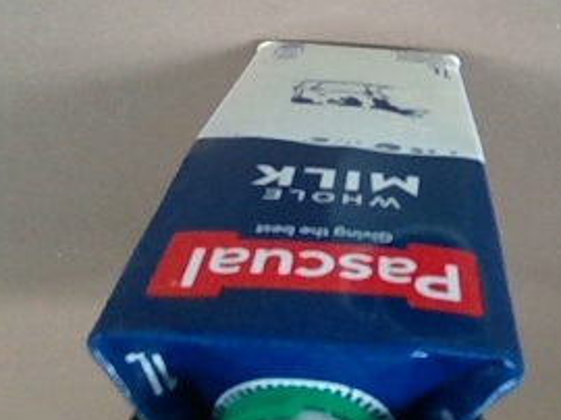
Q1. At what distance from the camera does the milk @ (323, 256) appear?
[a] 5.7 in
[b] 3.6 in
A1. [a]

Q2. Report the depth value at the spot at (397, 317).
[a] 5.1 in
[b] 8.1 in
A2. [a]

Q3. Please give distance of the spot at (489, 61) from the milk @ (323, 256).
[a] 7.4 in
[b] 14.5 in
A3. [a]

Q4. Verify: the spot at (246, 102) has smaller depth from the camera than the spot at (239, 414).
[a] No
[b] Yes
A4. [a]

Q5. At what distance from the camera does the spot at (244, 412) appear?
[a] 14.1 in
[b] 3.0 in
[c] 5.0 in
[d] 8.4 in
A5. [c]

